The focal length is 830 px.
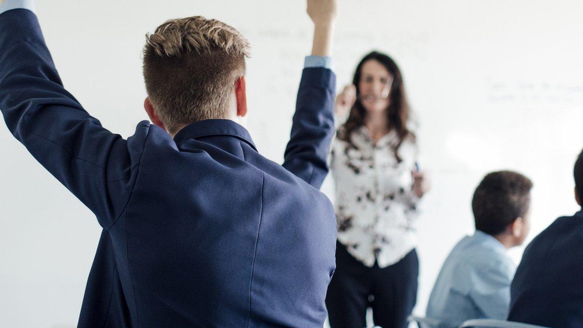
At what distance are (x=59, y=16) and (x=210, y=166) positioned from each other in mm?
2867

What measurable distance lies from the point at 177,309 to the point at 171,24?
0.49m

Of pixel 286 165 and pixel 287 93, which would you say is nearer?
pixel 286 165

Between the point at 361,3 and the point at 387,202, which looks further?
the point at 361,3

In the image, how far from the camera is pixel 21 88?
4.24 feet

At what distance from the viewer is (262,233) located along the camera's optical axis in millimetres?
1262

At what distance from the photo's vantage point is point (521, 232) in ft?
8.43

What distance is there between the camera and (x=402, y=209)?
341 centimetres

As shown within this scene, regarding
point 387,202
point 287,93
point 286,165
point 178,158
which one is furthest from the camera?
point 287,93

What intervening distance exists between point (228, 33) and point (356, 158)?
207 centimetres

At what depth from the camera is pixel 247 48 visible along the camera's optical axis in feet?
4.79

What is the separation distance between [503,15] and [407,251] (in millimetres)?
1709

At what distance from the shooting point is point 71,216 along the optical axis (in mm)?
3856

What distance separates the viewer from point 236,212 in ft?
4.09

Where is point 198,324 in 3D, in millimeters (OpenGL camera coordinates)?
(-136, -234, -1238)

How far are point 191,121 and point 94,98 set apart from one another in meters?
2.60

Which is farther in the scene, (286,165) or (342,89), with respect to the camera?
(342,89)

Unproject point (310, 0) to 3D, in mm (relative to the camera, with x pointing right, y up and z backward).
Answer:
(38, 326, -1658)

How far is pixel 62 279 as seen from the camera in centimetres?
384

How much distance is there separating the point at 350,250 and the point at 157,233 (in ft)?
7.02

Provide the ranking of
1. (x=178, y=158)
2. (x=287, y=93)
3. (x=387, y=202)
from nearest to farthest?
(x=178, y=158)
(x=387, y=202)
(x=287, y=93)

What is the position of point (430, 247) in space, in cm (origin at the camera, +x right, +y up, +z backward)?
(71, -43, -425)

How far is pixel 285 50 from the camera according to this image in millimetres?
4081
